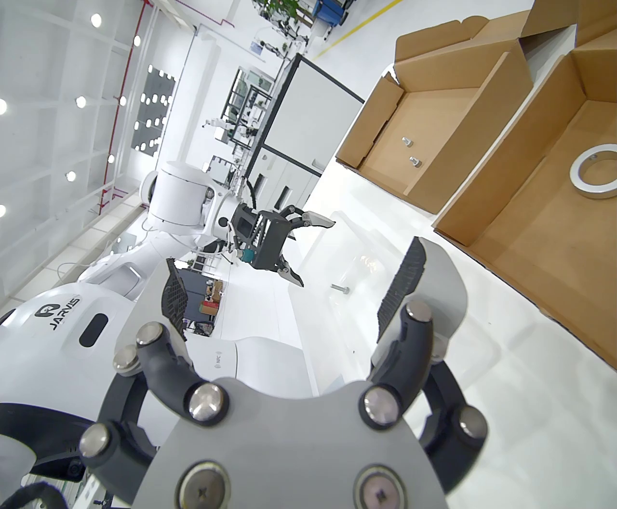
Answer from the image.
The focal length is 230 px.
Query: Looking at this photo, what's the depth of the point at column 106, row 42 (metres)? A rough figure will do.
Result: It's 3.83 metres away.
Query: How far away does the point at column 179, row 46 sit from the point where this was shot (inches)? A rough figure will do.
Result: Around 189 inches.
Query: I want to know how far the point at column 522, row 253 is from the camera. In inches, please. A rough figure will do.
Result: The camera is 9 inches from the point at column 522, row 253.
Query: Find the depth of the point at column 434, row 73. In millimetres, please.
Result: Approximately 399 millimetres.
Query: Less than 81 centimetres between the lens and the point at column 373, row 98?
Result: Yes
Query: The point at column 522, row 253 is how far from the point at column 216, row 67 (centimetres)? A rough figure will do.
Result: It's about 648 centimetres.
